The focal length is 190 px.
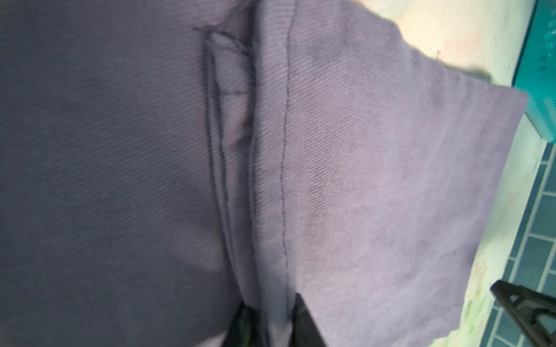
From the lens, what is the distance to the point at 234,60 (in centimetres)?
6.3

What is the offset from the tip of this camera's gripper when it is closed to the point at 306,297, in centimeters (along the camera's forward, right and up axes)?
(1.2, 2.0, -0.5)

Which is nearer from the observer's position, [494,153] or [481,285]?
[494,153]

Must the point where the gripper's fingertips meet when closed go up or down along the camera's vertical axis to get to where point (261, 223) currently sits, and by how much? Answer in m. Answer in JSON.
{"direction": "up", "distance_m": 0.038}

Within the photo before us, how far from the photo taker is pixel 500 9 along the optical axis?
0.562 feet

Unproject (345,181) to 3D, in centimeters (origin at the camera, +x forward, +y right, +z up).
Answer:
(9.4, 3.6, 0.2)

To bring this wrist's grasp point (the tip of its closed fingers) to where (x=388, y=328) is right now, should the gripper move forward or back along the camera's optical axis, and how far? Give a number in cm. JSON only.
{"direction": "forward", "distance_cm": 6.6}

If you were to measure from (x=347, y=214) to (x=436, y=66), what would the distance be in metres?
0.10

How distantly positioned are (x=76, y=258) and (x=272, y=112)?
0.251 feet

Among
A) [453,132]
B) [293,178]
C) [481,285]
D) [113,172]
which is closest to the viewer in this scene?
[113,172]

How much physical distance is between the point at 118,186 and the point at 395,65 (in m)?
0.13

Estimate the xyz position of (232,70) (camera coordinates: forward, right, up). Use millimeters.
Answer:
(63, -13, 36)

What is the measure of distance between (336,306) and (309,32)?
0.13 meters

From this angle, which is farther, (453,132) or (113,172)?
(453,132)

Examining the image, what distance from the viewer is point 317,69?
2.86 inches

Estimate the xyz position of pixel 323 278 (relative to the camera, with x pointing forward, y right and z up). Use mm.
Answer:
(107, 29, -47)

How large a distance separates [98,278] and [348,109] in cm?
11.0

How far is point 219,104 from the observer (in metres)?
0.07

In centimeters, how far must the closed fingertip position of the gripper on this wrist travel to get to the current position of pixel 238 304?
1.5

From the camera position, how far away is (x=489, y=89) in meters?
0.16

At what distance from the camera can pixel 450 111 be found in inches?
5.17

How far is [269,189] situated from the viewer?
7.6 cm

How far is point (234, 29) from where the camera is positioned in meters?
0.06

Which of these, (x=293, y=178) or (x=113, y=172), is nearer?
(x=113, y=172)

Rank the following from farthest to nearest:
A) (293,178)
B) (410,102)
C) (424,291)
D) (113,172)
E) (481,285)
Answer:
(481,285)
(424,291)
(410,102)
(293,178)
(113,172)

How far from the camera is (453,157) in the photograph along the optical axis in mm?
146

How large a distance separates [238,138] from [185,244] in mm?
42
